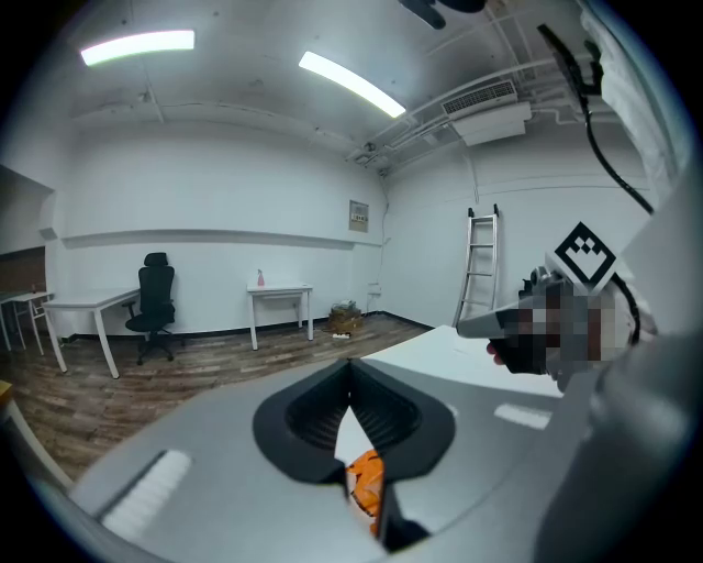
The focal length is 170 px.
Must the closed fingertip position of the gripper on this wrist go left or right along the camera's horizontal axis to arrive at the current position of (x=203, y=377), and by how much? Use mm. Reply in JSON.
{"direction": "left", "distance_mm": 1265}

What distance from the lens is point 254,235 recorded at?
74.56 inches

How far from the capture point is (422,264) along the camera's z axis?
2377 millimetres

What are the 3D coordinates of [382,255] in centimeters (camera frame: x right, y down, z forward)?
(67.5, -54.1, 301.7)

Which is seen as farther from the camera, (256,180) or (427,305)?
(427,305)

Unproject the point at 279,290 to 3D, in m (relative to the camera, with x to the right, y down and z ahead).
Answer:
(-0.737, 0.068, 1.748)

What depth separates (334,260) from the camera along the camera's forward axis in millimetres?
2553

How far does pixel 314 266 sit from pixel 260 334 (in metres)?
1.21

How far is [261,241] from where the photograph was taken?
1.96 m

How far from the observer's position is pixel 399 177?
2556 millimetres

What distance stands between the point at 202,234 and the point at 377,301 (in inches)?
114.62

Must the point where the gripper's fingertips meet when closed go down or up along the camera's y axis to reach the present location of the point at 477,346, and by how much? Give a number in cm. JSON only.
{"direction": "down", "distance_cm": 18.3}

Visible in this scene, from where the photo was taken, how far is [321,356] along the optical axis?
5.523ft

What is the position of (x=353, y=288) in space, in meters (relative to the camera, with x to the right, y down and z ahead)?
(0.112, 0.069, 2.806)

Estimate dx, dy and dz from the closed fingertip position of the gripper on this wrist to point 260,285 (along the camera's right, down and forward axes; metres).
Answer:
(-1.027, -0.045, 1.735)

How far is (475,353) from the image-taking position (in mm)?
469

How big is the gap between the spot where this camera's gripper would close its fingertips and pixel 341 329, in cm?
230.1

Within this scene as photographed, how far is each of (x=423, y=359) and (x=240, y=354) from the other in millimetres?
1825

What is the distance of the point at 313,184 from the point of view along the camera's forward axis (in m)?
2.14

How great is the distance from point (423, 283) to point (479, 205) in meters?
1.32

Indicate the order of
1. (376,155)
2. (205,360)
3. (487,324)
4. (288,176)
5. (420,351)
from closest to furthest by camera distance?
1. (487,324)
2. (420,351)
3. (205,360)
4. (288,176)
5. (376,155)

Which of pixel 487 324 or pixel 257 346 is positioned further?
pixel 257 346

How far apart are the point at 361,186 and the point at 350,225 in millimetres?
757

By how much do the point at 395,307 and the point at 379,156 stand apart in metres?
2.56

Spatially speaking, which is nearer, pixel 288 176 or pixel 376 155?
pixel 288 176

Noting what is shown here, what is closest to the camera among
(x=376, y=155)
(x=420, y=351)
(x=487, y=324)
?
(x=487, y=324)

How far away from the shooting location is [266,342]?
72.98 inches
